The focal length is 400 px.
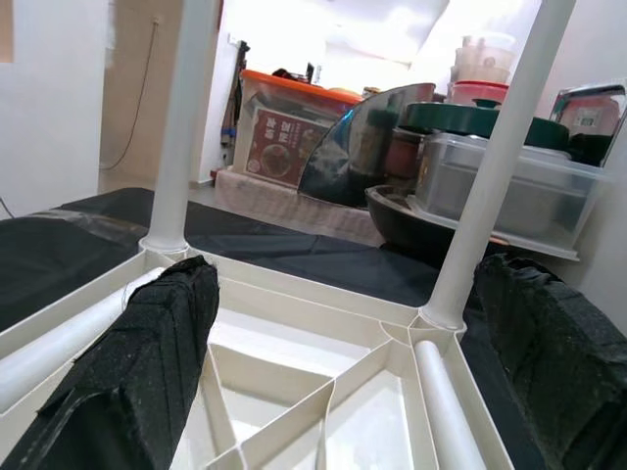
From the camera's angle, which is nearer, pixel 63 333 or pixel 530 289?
pixel 530 289

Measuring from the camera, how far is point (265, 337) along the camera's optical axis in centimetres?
39.2

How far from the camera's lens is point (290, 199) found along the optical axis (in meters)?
1.152

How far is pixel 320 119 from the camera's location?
111.3 cm

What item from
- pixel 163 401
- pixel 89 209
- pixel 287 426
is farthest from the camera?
pixel 89 209

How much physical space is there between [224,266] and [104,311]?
0.524 ft

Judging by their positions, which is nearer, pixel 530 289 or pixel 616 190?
pixel 530 289

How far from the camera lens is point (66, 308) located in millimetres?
315

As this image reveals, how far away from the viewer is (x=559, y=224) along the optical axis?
0.691m

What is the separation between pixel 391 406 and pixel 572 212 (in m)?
0.542

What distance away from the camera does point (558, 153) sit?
0.701m

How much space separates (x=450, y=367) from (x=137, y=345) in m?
0.377

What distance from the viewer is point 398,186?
1.111 metres

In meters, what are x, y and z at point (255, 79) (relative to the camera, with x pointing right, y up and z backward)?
(-0.165, 0.435, -1.132)

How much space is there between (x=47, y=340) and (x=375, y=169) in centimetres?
99.6

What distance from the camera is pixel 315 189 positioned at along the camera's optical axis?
113.5cm

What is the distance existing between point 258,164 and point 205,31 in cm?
78.6

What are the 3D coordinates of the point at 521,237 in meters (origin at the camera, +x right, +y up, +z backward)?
(0.370, -0.010, -0.702)

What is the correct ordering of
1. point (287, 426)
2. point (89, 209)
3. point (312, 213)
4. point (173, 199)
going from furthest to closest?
point (312, 213) → point (89, 209) → point (173, 199) → point (287, 426)

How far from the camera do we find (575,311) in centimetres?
7.3

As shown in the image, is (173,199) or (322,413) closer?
(322,413)

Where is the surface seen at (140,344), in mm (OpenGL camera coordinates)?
(-28, -18, -65)

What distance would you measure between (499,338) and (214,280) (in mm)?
70
